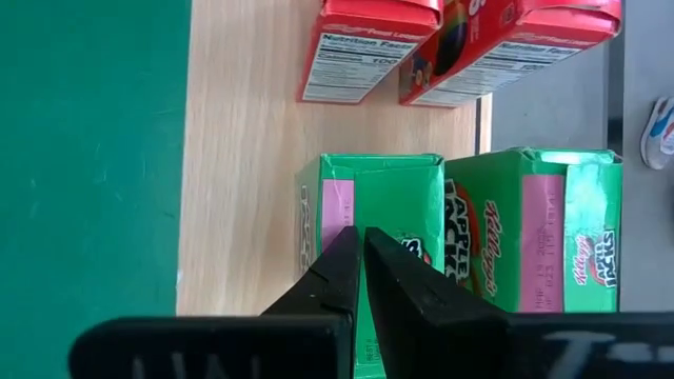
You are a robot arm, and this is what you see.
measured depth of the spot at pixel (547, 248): 11 cm
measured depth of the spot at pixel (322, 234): 11 cm
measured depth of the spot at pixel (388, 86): 23 cm
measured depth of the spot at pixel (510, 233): 12 cm
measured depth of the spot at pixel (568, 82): 119 cm
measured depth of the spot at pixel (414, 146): 23 cm
